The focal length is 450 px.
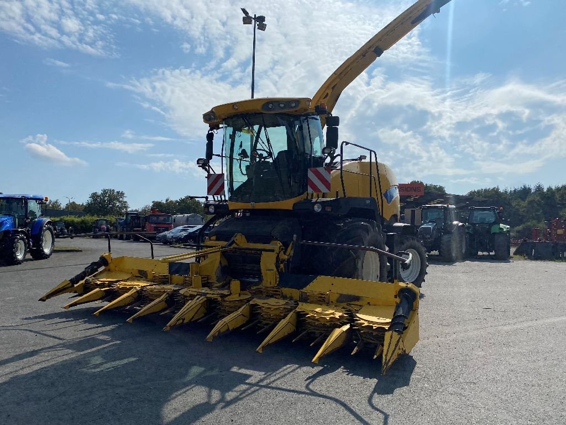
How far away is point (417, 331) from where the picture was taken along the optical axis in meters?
4.98

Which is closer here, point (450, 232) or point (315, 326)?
point (315, 326)

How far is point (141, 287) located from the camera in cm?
672

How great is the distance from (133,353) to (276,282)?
1924 millimetres

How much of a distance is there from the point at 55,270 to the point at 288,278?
10649 millimetres

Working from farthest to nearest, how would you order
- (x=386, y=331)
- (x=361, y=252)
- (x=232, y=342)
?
(x=361, y=252) > (x=232, y=342) > (x=386, y=331)

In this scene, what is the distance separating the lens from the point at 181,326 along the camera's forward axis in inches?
252

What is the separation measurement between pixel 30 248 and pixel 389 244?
45.5 ft

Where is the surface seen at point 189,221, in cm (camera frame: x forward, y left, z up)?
(3728, 771, -70)

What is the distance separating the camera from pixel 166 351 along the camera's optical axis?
522 centimetres

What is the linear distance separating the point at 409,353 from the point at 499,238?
1661 centimetres

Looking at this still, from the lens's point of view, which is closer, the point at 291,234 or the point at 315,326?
the point at 315,326

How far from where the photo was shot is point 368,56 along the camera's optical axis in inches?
384

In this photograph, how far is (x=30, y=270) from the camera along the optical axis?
13.9 metres

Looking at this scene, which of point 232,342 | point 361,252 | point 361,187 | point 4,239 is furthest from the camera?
point 4,239

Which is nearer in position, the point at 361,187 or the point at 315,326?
the point at 315,326

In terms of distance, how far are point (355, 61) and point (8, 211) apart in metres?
13.9

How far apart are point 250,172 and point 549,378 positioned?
4.95 m

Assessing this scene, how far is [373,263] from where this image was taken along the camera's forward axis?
727 cm

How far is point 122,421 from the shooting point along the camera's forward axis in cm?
346

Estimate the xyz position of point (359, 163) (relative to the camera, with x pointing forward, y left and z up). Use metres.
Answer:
(8.55, -1.43, 0.92)

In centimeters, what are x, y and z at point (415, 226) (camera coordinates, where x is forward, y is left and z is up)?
(1041, -304, -32)

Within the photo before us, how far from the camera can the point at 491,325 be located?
271 inches
